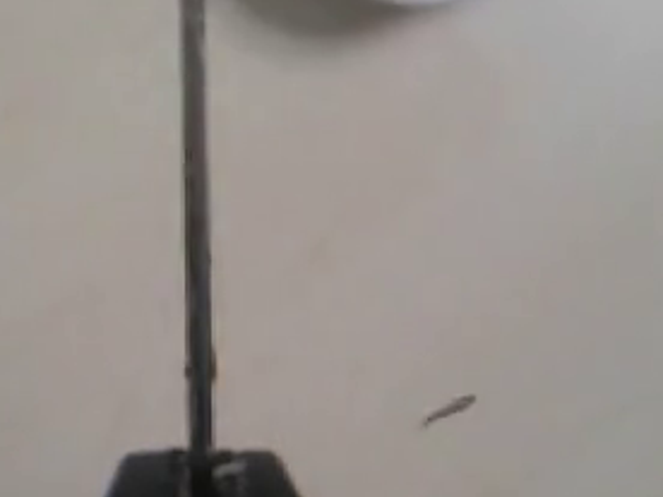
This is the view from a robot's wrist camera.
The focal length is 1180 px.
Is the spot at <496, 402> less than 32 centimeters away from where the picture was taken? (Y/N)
Y

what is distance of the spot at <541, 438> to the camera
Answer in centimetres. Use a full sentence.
The camera is separated from the spot at <541, 438> by 26 centimeters.

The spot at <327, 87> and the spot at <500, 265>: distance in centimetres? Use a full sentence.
A straight line from the spot at <327, 87> to the spot at <500, 265> would be 5 centimeters long.

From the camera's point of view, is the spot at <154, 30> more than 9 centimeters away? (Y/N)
Y

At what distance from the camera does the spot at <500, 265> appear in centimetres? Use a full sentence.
The spot at <500, 265> has a depth from the camera of 25 centimeters.

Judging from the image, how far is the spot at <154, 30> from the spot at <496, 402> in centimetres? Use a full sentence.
A string stretched from the spot at <154, 30> to the spot at <496, 402> would measure 11 centimeters.

